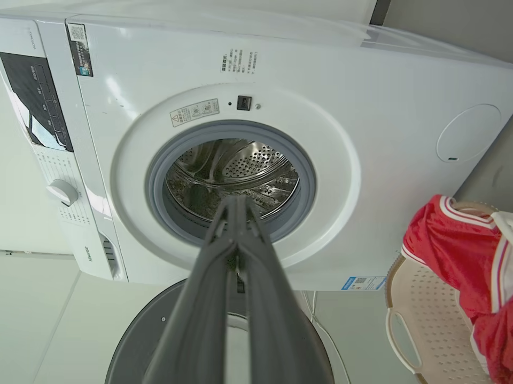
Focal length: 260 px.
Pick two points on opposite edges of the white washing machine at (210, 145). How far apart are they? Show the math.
True size ≈ 82.2 cm
Endpoints: (27, 139), (481, 156)
Size in pixels = sqrt((481 - 27)^2 + (156 - 139)^2) = 454 px
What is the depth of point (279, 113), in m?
0.432
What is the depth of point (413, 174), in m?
0.492
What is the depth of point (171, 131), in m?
0.449
